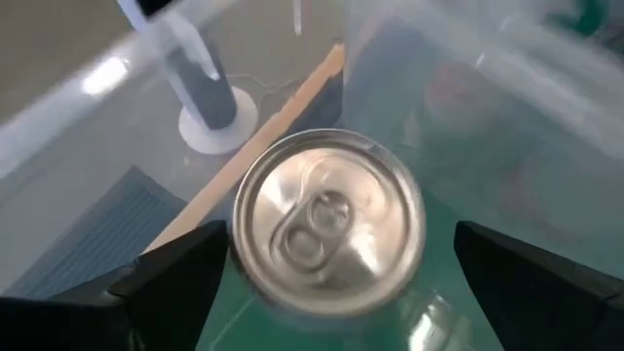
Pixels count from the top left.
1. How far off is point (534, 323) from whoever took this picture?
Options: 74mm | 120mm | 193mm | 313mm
74mm
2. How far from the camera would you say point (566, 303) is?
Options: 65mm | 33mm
65mm
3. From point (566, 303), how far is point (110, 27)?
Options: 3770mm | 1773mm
1773mm
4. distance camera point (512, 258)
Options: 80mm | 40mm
80mm
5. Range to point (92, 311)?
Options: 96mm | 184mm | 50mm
50mm
